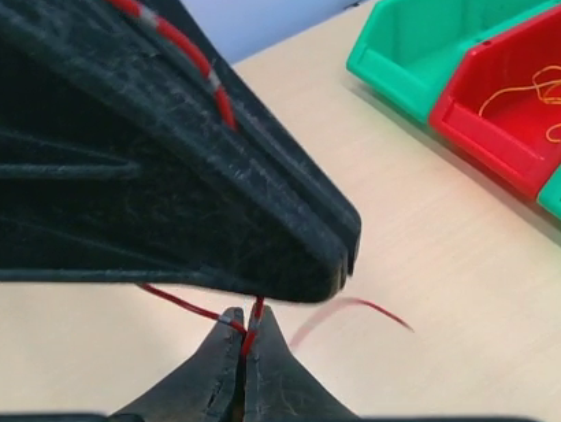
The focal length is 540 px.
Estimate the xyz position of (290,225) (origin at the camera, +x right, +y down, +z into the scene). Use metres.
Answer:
(0.002, 0.002, 0.090)

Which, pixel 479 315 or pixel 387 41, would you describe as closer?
pixel 479 315

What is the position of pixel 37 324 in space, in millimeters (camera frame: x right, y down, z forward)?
(-191, 89, 413)

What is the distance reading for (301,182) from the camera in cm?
9.2

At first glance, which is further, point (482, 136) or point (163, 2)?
point (482, 136)

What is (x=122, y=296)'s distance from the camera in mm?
421

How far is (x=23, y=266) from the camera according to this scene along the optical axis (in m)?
0.101

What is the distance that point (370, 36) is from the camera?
0.534m

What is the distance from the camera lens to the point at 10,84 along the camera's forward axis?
0.088 m

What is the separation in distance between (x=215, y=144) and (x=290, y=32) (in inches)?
27.25

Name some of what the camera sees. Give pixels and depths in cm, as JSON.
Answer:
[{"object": "red bin", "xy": [498, 136], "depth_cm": 41.9}]

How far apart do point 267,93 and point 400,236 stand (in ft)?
0.802

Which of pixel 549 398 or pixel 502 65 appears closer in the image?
pixel 549 398

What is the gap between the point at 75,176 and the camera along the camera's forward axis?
9.4 cm

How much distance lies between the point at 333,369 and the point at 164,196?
0.283m

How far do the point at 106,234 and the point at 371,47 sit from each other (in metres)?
0.481

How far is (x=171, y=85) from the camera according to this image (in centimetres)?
8.3

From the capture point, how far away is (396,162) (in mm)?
480
